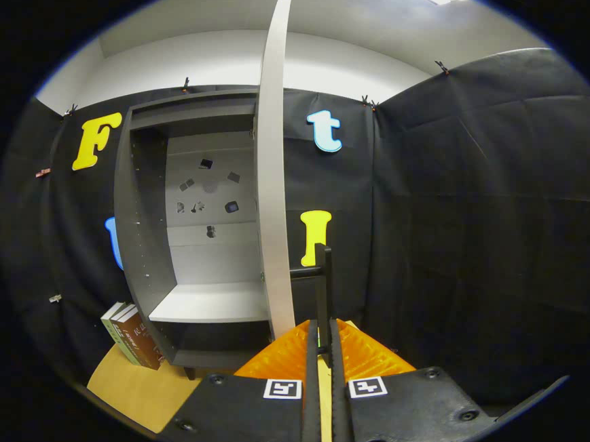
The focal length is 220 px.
what depth is the surface at 287,352 at
(A) 0.092 metres
(B) 0.021 metres
(C) 0.010 metres
(D) 0.044 metres
A

Estimate the distance from the camera to the surface at 409,374.
(A) 0.055 metres
(B) 0.029 metres
A

What's the depth to the surface at 182,359?
(A) 0.291 metres
(B) 1.399 metres
(C) 0.491 metres
(D) 0.828 metres
C

Give me the difference in range between the surface at 401,128 and the surface at 250,379, the first being farther.
(A) 0.959 metres
(B) 1.954 metres
(C) 0.231 metres
(D) 0.471 metres
A

